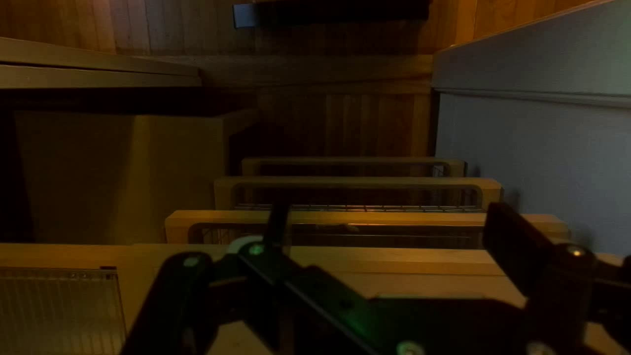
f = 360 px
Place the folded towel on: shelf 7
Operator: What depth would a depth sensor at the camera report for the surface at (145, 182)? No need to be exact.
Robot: approximately 969 mm
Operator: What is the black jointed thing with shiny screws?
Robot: It is the gripper that the camera is mounted with.
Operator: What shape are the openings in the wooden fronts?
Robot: They are long, narrow rectangles with rounded corners.
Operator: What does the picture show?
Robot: A dim view past a black gripper shows several light wooden drawer-like frames pulled out in a staggered row above a wooden floor, with a pale panel on the right.
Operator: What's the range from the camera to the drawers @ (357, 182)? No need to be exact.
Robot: approximately 816 mm
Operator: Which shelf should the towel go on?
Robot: The towel should go on shelf 7.
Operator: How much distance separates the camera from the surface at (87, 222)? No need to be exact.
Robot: approximately 1011 mm
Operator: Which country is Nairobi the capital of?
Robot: Kenya
